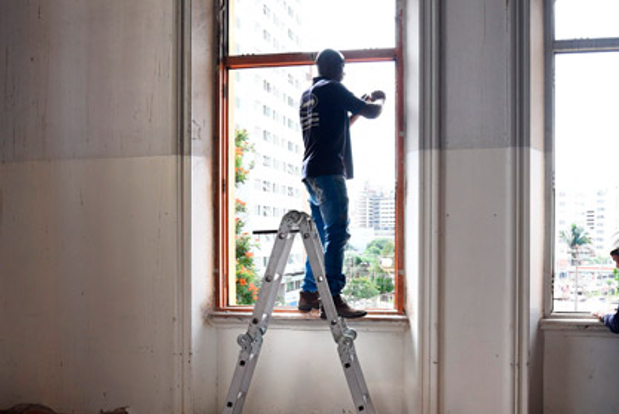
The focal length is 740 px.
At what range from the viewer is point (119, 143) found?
15.6ft

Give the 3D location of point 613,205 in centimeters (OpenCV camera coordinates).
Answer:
(187, 0, 458)

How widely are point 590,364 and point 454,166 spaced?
1445 mm

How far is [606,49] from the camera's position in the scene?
458 centimetres

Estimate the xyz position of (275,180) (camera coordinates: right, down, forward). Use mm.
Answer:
(-228, -172, 5017)

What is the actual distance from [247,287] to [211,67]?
4.84 ft

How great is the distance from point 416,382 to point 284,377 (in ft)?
2.85

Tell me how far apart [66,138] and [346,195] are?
73.5 inches

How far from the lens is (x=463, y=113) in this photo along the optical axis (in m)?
4.33

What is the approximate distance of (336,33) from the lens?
16.0 feet

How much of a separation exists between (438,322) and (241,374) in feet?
3.88

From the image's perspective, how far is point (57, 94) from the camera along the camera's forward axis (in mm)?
4868

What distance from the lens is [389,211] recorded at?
4.77 metres

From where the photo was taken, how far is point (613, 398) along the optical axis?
4343 mm

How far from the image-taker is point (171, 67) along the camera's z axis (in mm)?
4699

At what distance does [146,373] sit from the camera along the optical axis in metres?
4.67

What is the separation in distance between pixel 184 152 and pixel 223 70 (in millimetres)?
705

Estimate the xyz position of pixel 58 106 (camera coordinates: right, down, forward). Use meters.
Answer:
(-1.62, -0.64, 4.86)
